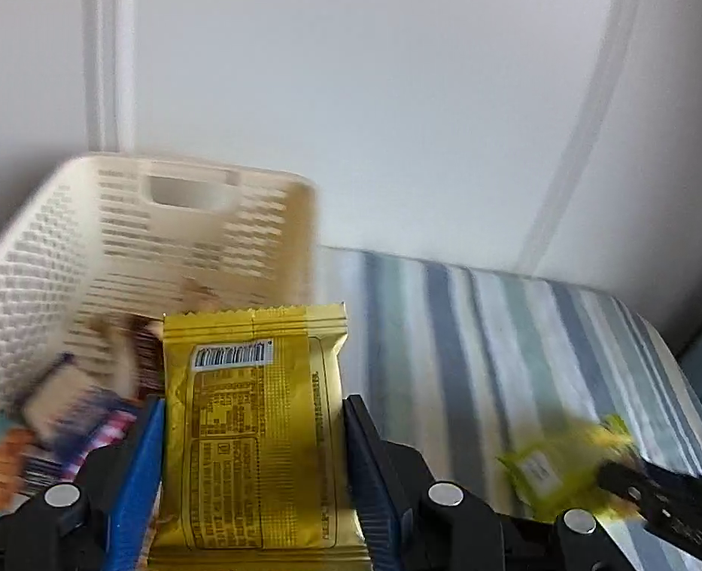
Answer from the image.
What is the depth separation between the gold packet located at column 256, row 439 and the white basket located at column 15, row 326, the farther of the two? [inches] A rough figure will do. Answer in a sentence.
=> Compared with the gold packet located at column 256, row 439, the white basket located at column 15, row 326 is farther from the lens by 5 inches.
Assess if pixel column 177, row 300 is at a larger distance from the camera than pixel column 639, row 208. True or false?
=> False.
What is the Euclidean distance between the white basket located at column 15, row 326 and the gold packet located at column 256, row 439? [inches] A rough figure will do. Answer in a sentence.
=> A straight line from the white basket located at column 15, row 326 to the gold packet located at column 256, row 439 would be 9 inches long.
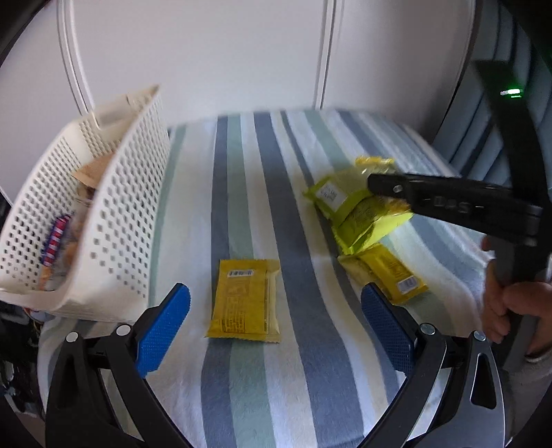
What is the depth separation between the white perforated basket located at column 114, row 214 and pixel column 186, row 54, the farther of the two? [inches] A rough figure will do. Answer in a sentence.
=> Compared with the white perforated basket located at column 114, row 214, pixel column 186, row 54 is farther from the lens by 4 inches.
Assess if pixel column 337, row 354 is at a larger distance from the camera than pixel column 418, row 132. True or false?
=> False.
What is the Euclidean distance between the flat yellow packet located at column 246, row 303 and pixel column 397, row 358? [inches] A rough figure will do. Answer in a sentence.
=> A straight line from the flat yellow packet located at column 246, row 303 to pixel column 397, row 358 would be 4 inches long.
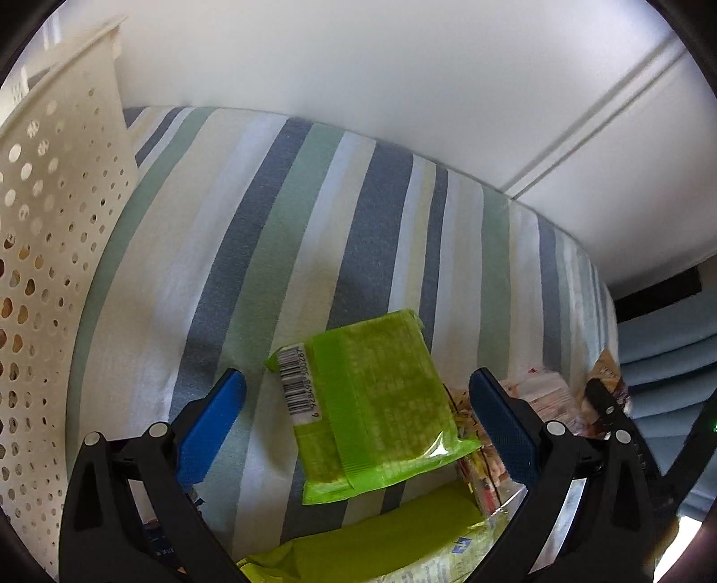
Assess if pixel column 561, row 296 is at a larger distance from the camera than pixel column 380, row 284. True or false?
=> True.
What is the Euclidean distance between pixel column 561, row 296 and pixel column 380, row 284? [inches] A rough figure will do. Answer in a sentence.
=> A straight line from pixel column 561, row 296 to pixel column 380, row 284 would be 7 inches long.
